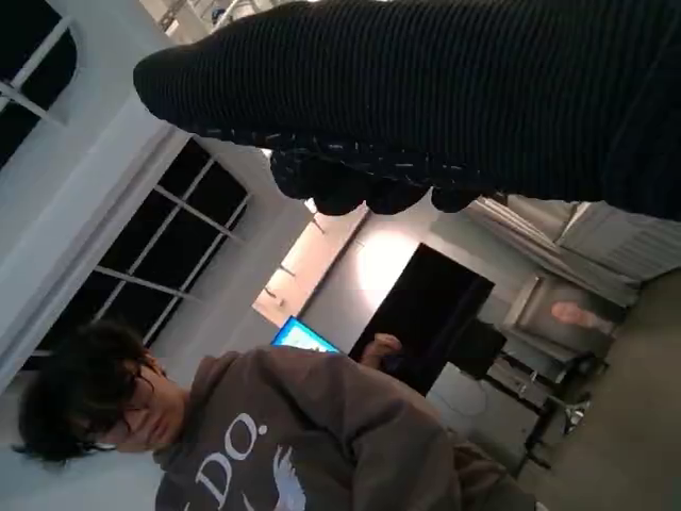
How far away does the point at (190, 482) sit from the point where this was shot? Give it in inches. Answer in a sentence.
Looking through the camera, the point at (190, 482) is about 25 inches away.
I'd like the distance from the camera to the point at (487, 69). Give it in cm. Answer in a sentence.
Seen from the camera, the point at (487, 69) lies at a depth of 6 centimeters.
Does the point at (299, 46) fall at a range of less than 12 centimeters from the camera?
Yes
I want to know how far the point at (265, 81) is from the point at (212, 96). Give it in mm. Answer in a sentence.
The segment joining the point at (265, 81) and the point at (212, 96) has a length of 12 millimeters.
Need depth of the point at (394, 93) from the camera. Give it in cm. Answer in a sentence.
From the lens, the point at (394, 93) is about 7 centimeters away.
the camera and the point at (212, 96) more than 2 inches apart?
Yes
